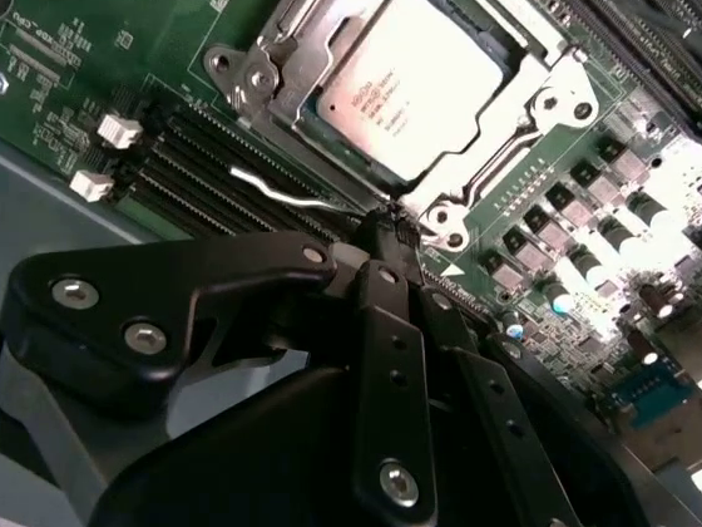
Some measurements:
Depth to point [372, 239], please.
=> 14.4 cm.
Which is farther from the spot the photo was taken from, point [680, 443] or point [416, 127]?
=> Point [680, 443].
Which is nearer in depth, point [436, 31] or point [648, 452]?
=> Point [436, 31].
Can you tell how far point [385, 423] is from the camera?
=> 7.2 cm.
please estimate depth for point [108, 314]
=> 7.2 cm.
